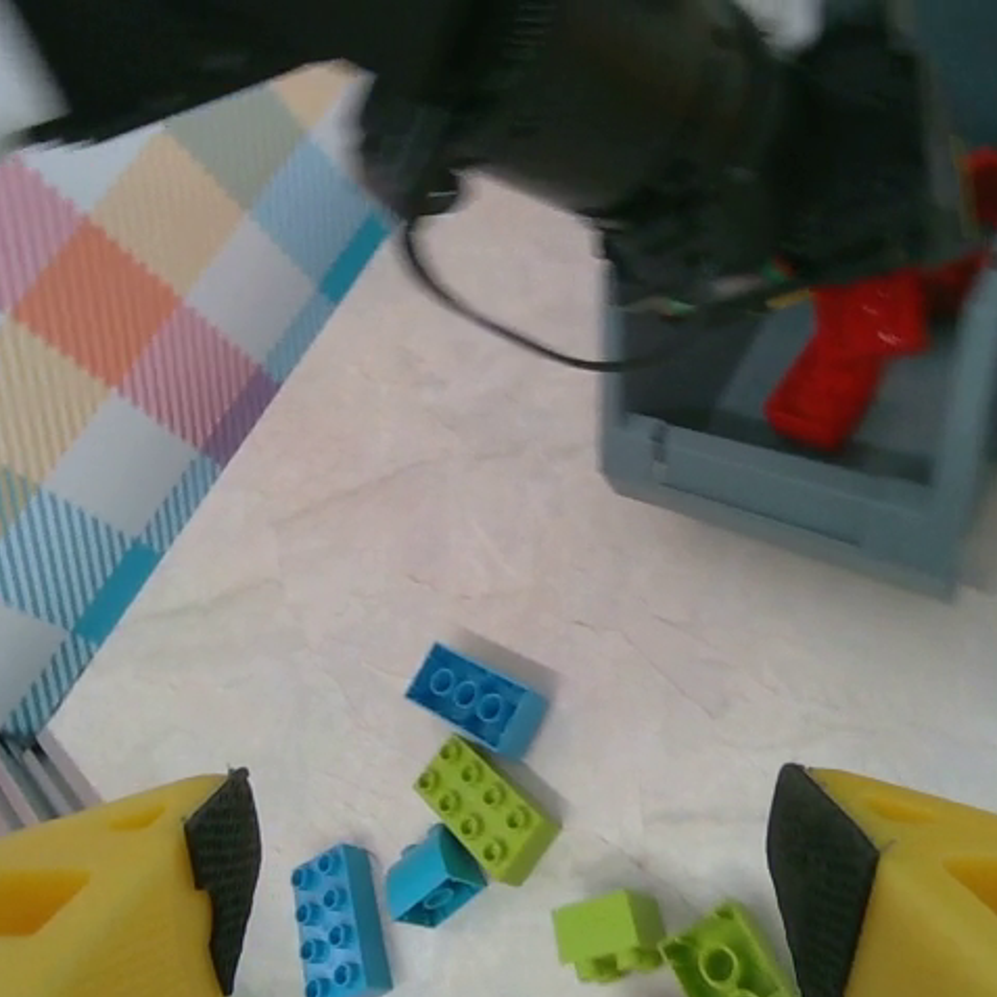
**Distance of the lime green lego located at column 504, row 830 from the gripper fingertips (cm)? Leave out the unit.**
27.1

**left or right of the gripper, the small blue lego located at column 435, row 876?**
left

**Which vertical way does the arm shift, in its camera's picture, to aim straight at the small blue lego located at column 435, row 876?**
down

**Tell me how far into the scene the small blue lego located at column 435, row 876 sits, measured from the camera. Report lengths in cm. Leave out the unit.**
33.6

